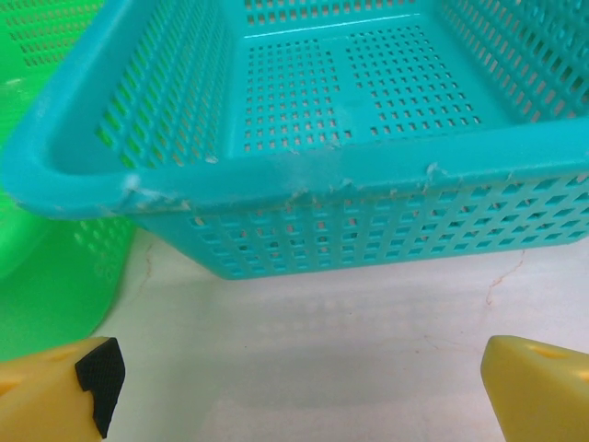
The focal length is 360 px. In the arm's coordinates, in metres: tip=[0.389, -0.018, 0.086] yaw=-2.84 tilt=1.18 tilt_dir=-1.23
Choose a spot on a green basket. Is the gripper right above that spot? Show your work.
Green basket: pixel (60, 266)
Going straight down, the gripper lands at: (320, 422)
Offset right in the picture ≈ -0.095 m
Offset up in the picture ≈ 0.044 m
Picture right, in the arm's axes = (cos(yaw), sin(yaw)) = (cos(-2.84), sin(-2.84)) = (-0.955, -0.297)
Picture up, in the arm's axes = (-sin(yaw), cos(yaw)) = (0.297, -0.955)
Move = offset right * picture right + offset up * picture up = -0.095 * (-0.955, -0.297) + 0.044 * (0.297, -0.955) = (0.104, -0.014) m
Goal = tip + move = (0.389, -0.018) + (0.104, -0.014) = (0.493, -0.032) m
Distance to move = sqrt(0.104^2 + (-0.014)^2) = 0.105 m
Lined up (within 0.02 m)? 0.105 >= 0.02, so no
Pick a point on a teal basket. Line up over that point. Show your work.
Teal basket: pixel (282, 137)
Going straight down, the gripper lands at: (320, 422)
Offset right in the picture ≈ -0.017 m
Offset up in the picture ≈ 0.181 m
Picture right, in the arm's axes = (cos(yaw), sin(yaw)) = (cos(-2.84), sin(-2.84)) = (-0.955, -0.297)
Picture up, in the arm's axes = (-sin(yaw), cos(yaw)) = (0.297, -0.955)
Move = offset right * picture right + offset up * picture up = -0.017 * (-0.955, -0.297) + 0.181 * (0.297, -0.955) = (0.070, -0.168) m
Goal = tip + move = (0.389, -0.018) + (0.070, -0.168) = (0.459, -0.186) m
Distance to move = sqrt(0.070^2 + (-0.168)^2) = 0.182 m
Lined up before the move (within 0.02 m)? 0.182 >= 0.02, so no
